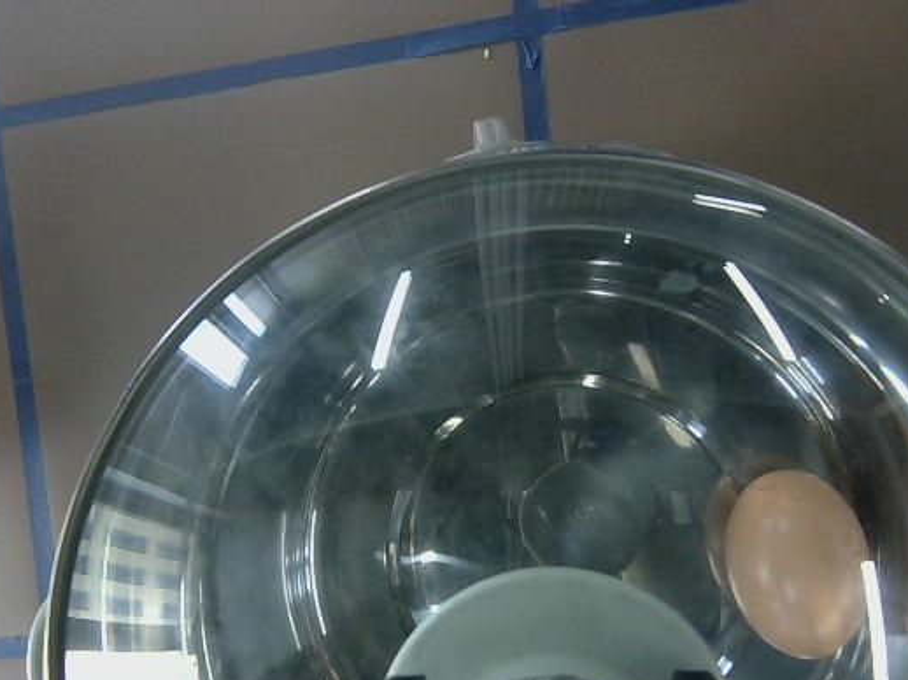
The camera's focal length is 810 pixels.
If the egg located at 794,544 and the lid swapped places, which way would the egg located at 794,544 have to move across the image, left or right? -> Left.
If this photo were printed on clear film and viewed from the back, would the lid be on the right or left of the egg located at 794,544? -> Right.
